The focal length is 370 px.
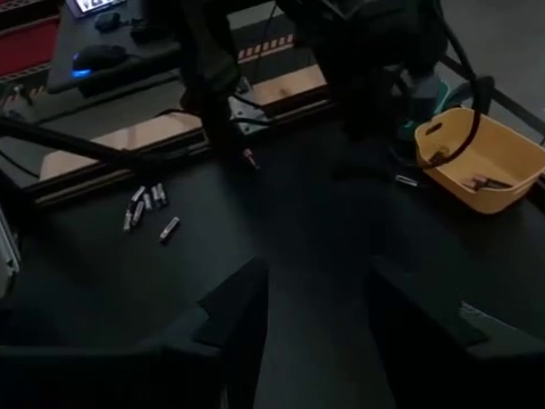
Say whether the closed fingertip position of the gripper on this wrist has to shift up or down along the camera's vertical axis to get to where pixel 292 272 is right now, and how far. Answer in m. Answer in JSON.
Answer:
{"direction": "down", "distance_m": 0.068}

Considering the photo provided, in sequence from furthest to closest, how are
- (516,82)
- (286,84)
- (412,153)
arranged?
(516,82) → (286,84) → (412,153)

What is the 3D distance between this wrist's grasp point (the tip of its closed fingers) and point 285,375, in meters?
0.33

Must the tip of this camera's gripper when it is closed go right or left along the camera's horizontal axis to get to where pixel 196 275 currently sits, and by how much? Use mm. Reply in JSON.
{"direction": "left", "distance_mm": 114}

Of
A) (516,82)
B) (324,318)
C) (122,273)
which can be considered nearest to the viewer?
(324,318)

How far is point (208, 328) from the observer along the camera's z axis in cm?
6.4

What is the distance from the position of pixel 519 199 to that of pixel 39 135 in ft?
2.24

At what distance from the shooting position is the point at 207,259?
509mm

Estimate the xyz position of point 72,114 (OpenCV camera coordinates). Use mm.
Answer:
(-1391, -627, 2563)

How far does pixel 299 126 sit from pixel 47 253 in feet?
1.52

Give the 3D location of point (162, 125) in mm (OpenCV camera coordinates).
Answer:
(-222, -160, 748)

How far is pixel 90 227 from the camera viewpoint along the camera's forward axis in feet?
1.94

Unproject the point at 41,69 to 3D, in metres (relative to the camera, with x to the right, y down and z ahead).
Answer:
(-1.446, -0.842, 2.308)

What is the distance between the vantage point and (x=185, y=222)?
1.848 feet

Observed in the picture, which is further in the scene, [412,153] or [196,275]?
[412,153]

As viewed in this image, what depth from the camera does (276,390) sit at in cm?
38.3

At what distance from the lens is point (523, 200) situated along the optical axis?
479 millimetres

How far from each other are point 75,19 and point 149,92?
1.58 meters

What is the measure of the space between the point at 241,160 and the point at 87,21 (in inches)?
29.53

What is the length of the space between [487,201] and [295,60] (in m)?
2.24

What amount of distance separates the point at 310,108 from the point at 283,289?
1.189 feet

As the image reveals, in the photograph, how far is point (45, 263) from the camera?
560 mm

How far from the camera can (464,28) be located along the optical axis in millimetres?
2447

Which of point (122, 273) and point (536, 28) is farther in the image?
point (536, 28)

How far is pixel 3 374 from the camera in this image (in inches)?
1.36

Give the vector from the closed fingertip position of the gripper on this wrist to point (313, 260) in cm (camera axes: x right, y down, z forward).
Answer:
(4.1, 5.4, 36.8)
